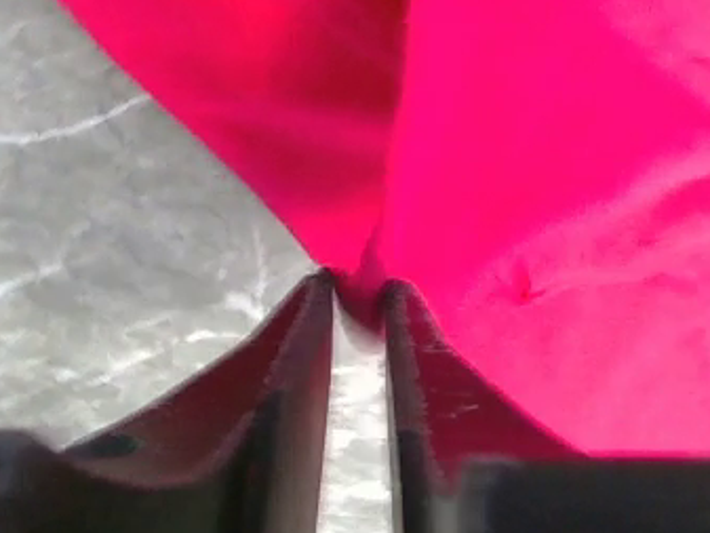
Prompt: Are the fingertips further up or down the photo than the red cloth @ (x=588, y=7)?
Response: Down

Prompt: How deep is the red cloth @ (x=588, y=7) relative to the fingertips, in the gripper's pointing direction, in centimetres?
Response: 9.8 cm

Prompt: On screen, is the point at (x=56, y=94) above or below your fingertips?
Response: Above

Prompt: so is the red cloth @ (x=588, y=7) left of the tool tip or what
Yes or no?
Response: No

